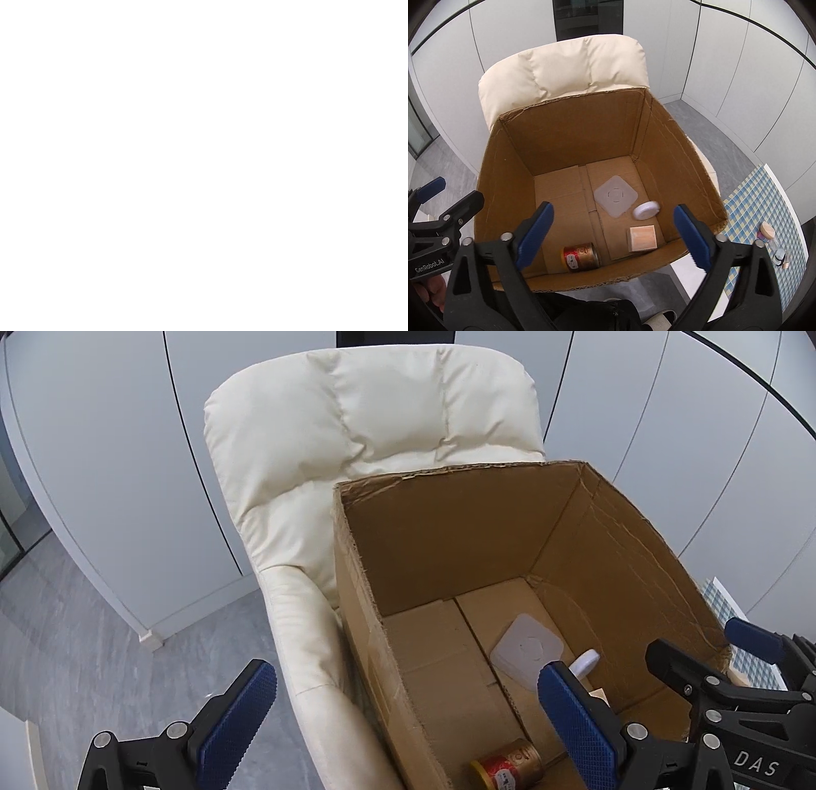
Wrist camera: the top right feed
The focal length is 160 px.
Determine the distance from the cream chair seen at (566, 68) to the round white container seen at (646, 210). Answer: Best guess: 42.5cm.
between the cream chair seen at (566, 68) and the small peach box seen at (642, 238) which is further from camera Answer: The cream chair, it's more distant.
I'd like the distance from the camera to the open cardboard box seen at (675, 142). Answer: Estimated at 24.1cm.
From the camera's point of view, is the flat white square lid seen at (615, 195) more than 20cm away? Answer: yes
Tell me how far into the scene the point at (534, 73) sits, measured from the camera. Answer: Maybe 35.2cm.
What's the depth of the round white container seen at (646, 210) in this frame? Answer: The round white container seen at (646, 210) sits about 32.4cm away.
